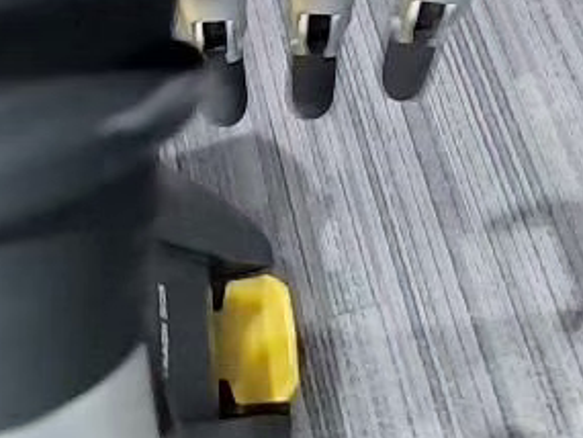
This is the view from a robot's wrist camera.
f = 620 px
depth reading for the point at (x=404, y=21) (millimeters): 139
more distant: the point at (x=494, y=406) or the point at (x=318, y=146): point at (x=318, y=146)
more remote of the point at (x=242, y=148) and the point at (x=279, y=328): point at (x=242, y=148)
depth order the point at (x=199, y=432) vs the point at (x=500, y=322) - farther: point at (x=500, y=322)
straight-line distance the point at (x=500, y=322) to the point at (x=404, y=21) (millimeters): 497
